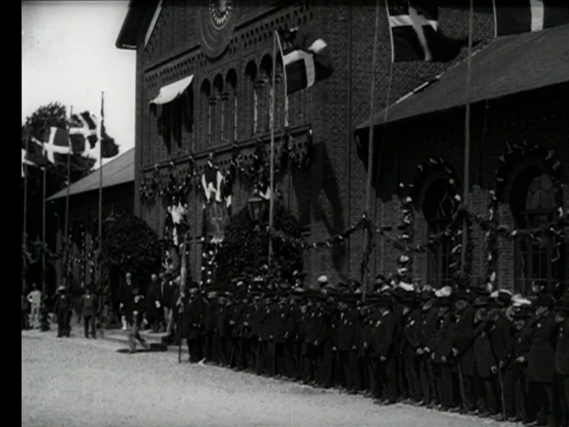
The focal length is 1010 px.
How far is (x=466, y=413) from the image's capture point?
1372 centimetres

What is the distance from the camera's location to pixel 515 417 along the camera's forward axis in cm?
1301

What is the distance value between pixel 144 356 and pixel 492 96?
10.1 m

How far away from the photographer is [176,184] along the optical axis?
112ft

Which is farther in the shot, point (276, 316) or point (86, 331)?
point (86, 331)

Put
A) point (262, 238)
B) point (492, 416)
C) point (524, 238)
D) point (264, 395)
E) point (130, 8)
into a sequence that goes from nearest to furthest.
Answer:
point (492, 416), point (264, 395), point (524, 238), point (262, 238), point (130, 8)

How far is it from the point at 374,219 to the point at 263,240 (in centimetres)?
273

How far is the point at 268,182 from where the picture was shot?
27.6m

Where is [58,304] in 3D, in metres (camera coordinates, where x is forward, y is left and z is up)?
(31.81, 7.09, -2.87)

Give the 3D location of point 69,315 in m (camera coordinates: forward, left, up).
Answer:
(31.36, 6.67, -3.15)

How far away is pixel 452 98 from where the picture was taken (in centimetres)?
2213

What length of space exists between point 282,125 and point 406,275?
6185 millimetres

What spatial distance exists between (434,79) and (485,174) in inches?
199

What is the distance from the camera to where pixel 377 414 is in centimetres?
1384

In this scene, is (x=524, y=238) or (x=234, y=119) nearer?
(x=524, y=238)

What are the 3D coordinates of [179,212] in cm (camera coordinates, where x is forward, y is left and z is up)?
(3359, 351, 2)

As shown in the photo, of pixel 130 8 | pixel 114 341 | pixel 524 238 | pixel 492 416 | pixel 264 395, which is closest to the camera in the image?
pixel 492 416

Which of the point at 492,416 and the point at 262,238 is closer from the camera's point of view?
the point at 492,416

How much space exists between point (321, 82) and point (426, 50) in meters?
6.36

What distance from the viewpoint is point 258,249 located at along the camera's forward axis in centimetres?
2409

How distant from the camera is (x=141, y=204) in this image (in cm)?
3678

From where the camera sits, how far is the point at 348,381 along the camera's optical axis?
16438 millimetres

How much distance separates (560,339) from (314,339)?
605 centimetres
